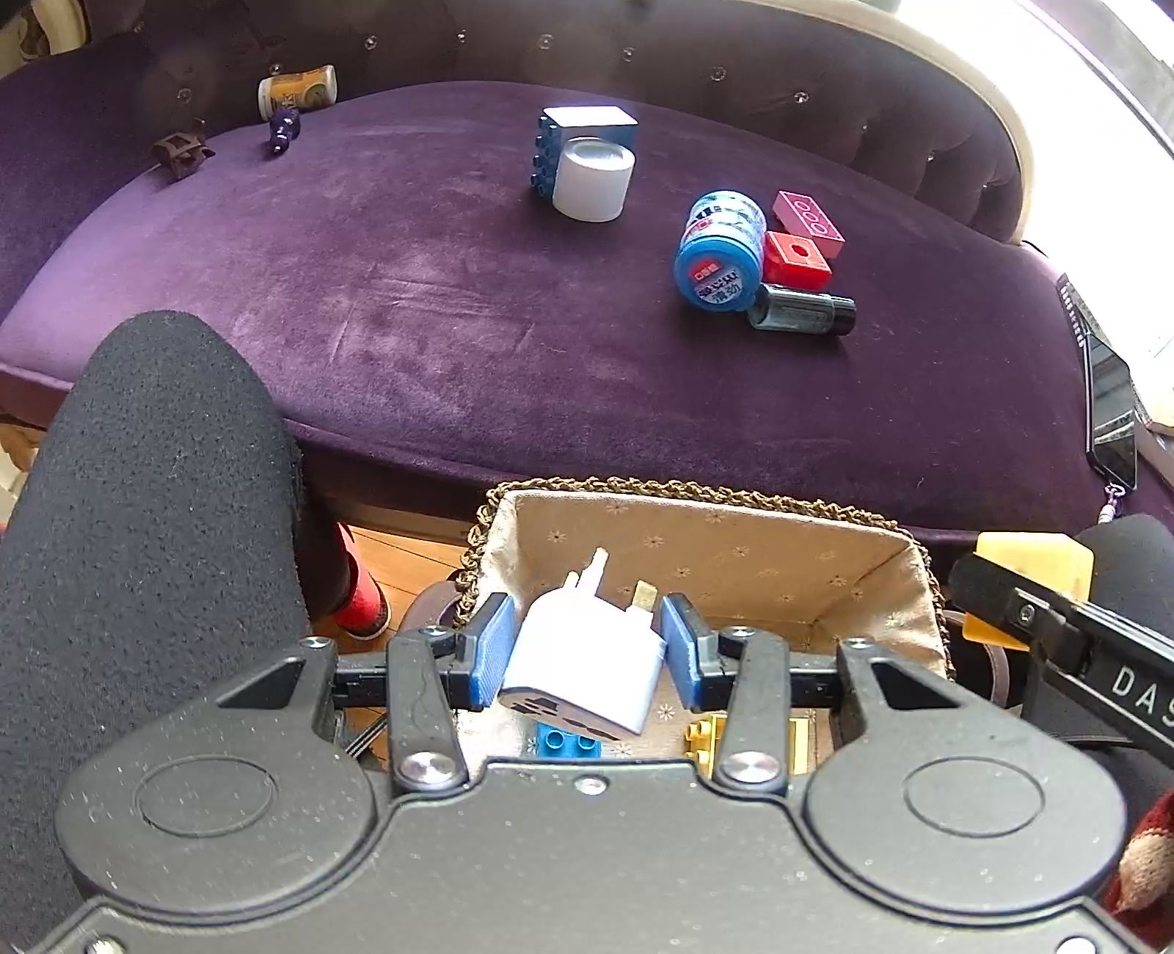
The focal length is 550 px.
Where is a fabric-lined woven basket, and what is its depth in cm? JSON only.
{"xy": [704, 543], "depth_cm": 25.2}
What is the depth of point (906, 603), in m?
0.24
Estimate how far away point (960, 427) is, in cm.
30.1
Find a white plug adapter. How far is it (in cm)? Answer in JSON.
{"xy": [582, 672], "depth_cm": 11.6}
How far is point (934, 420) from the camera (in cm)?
29.9
